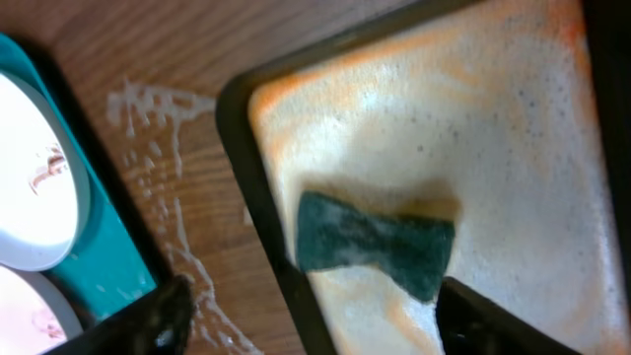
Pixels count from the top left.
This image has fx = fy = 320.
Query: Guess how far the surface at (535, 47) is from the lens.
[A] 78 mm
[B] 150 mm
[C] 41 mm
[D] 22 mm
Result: B
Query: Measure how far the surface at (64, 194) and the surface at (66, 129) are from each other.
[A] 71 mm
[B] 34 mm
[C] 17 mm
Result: A
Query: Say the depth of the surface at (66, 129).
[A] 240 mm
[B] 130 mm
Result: A
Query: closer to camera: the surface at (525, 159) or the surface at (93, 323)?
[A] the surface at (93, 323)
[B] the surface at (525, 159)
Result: B
